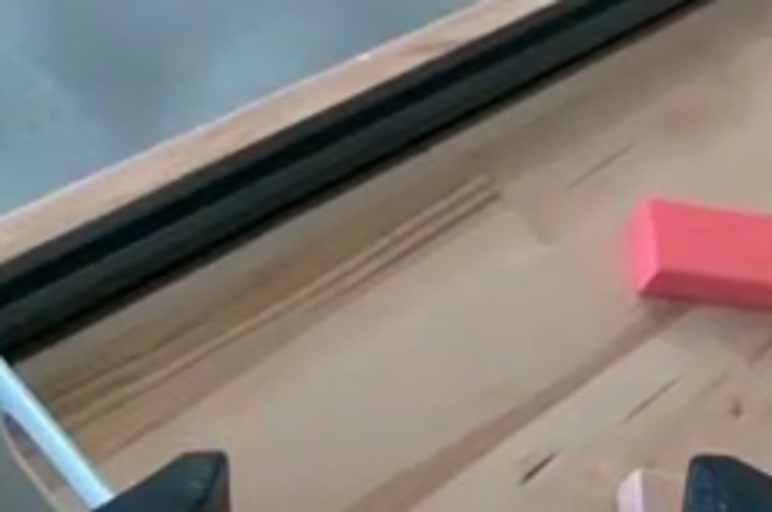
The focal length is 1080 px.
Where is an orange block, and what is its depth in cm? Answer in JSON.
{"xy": [713, 257], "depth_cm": 35.4}
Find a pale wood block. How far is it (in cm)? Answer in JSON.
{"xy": [647, 500], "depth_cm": 31.0}
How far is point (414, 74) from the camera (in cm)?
37.0
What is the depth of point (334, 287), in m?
0.334
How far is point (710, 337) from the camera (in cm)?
35.5
